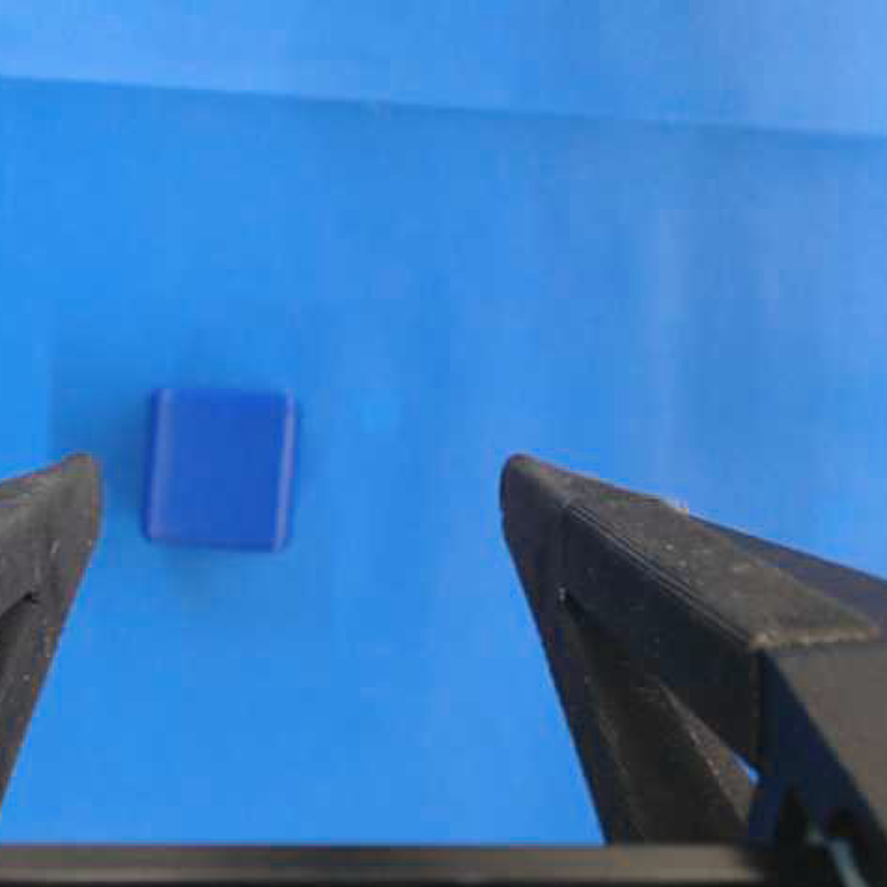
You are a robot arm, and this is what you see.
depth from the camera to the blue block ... 30 cm
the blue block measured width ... 4 cm
